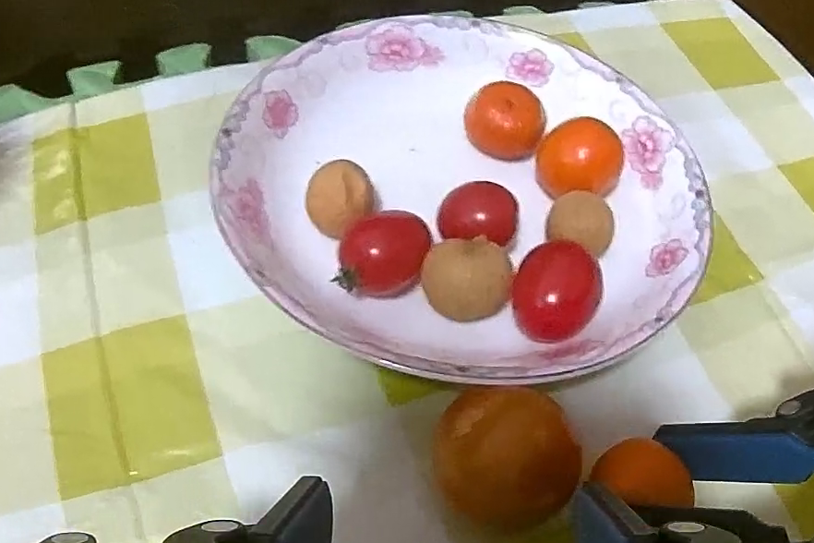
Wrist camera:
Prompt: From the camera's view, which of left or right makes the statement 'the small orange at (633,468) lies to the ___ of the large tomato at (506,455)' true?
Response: Right

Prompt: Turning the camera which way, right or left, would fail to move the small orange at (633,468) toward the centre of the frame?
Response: Left

